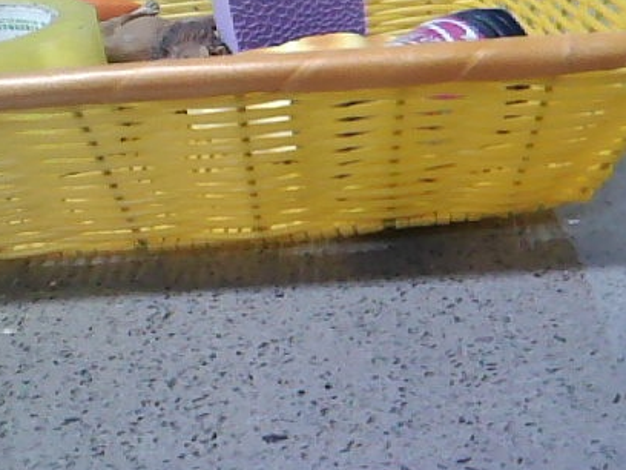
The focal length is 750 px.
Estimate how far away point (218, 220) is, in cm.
23.8
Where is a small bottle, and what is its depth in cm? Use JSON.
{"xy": [473, 23], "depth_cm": 26.4}
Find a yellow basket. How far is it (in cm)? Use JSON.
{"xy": [303, 145], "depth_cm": 20.9}
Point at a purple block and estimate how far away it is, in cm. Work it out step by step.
Location: (252, 19)
Edge pixels: (217, 22), (364, 22)
Size in pixels = 364 - 217 = 147 px
Actual size ≈ 6.5 cm
Depth = focal length * actual size / size in pixels = 750 * 6.5 / 147 = 33.2 cm
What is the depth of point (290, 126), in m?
0.203
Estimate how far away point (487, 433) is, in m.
0.190
